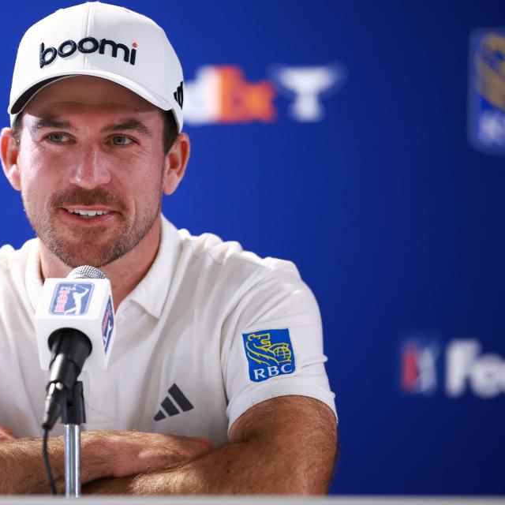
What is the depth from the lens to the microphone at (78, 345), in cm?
550.2
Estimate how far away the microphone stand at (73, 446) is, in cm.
546.9
